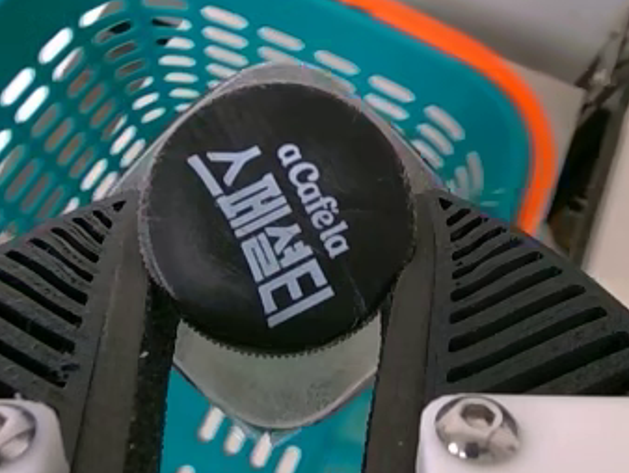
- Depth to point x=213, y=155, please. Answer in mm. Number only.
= 100
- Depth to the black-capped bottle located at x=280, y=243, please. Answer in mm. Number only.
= 99
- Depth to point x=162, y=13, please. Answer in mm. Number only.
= 404
